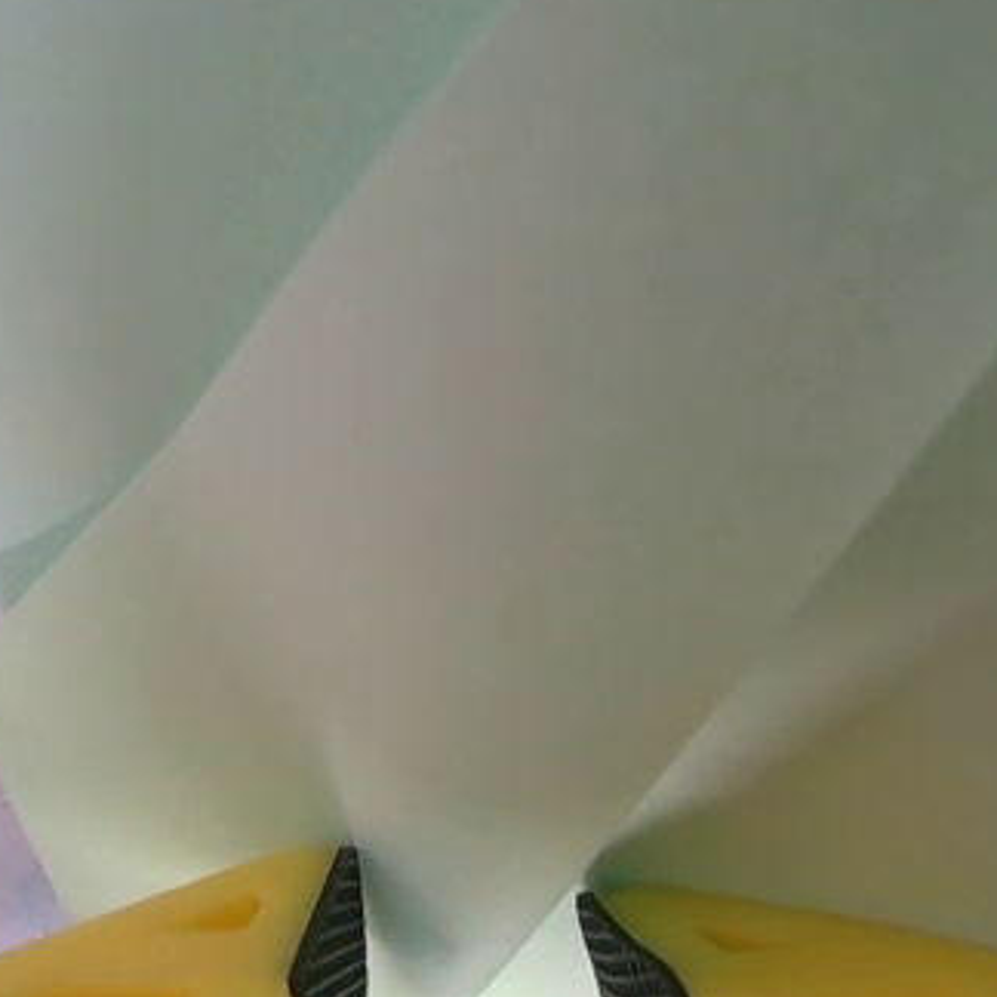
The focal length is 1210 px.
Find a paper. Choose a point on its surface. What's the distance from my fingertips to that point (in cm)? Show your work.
Where the fingertips would meet: at (500, 906), depth ≈ 9.3 cm
Paper: at (650, 306), depth ≈ 5.0 cm
Forward = object depth - fingertip depth = 5.0 - 9.3 = -4.3 cm
Right of the fingertips ≈ 0.5 cm
Down from the fingertips ≈ -4.1 cm
Straight-line distance = √(forward² + right² + down²) = √((-4.3)² + 0.5² + (-4.1)²) = 6.0 cm
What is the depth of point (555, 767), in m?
0.075
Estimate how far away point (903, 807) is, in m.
0.063
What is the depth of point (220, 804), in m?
0.098
